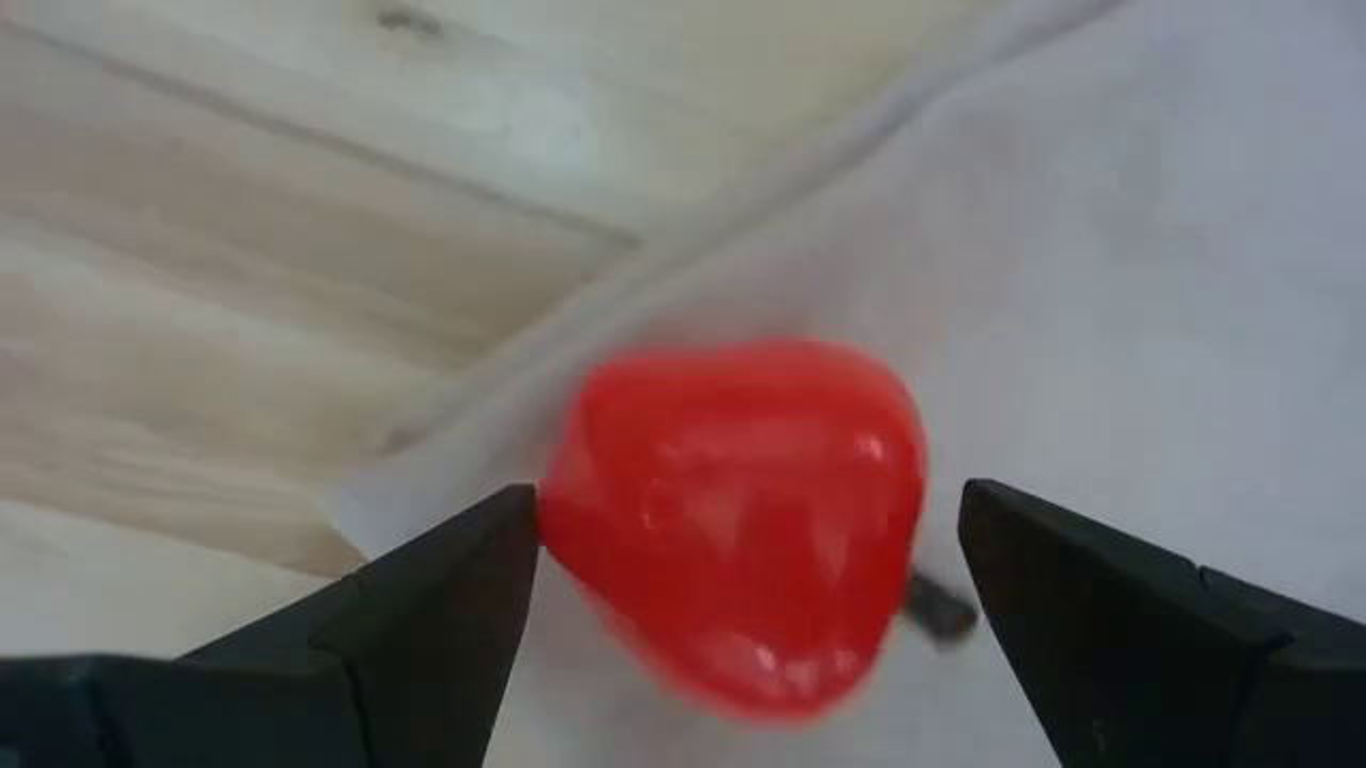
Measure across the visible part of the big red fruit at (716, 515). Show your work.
Physical size: about 5.7 cm
Opposite edges: (541, 480), (909, 554)
Size in the image = sqrt((909 - 541)^2 + (554 - 480)^2) = 375 px
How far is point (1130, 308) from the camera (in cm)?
14.3
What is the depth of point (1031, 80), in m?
0.132
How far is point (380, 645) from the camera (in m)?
0.062
